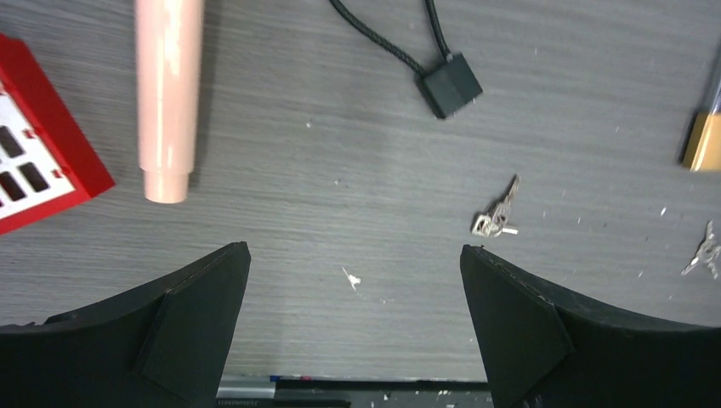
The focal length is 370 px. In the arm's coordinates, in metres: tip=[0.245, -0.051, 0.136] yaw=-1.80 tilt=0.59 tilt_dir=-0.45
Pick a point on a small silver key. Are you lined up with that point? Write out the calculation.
Small silver key: pixel (497, 213)
Where the gripper would land: (330, 179)
Error right in the image ≈ 0.134 m
Error up in the image ≈ -0.032 m
Image right, in the arm's axes = (cos(yaw), sin(yaw)) = (cos(-1.80), sin(-1.80)) = (-0.227, -0.974)
Image up, in the arm's axes = (-sin(yaw), cos(yaw)) = (0.974, -0.227)
Move = error right × image right + error up × image up = 0.134 × (-0.227, -0.974) + (-0.032) × (0.974, -0.227) = (-0.062, -0.123) m
New position = tip + move = (0.245, -0.051) + (-0.062, -0.123) = (0.183, -0.174) m
Length of the move = √((-0.062)² + (-0.123)²) = 0.138 m
Lined up (within 0.02 m)? 0.138 ≥ 0.02, so no
